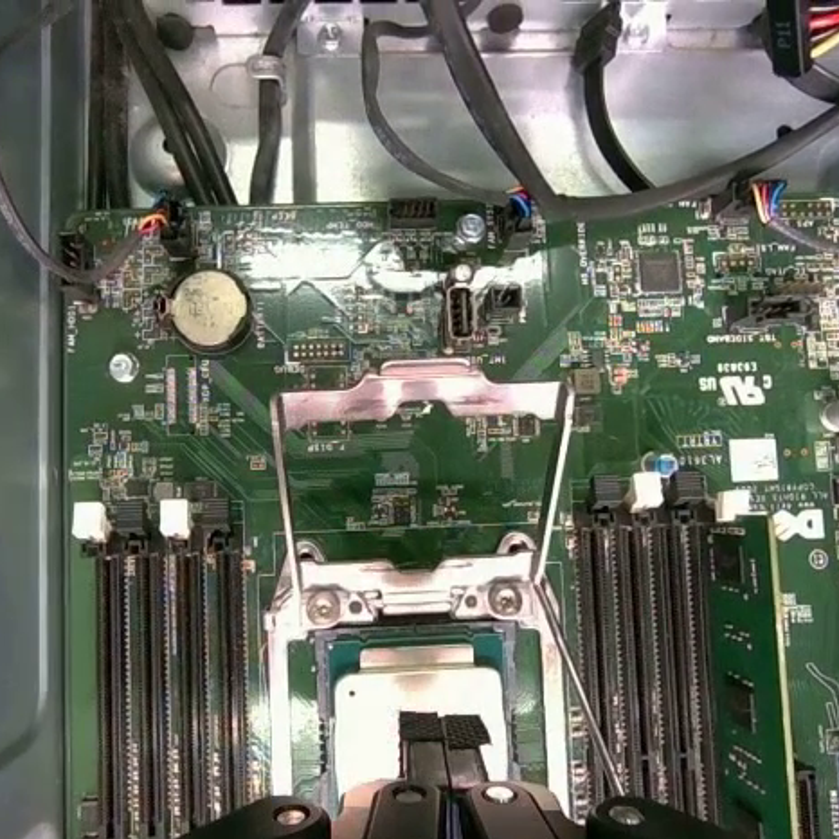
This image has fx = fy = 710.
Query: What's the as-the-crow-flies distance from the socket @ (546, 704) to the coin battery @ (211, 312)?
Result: ~0.134 meters
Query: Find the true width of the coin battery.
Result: ~0.024 meters
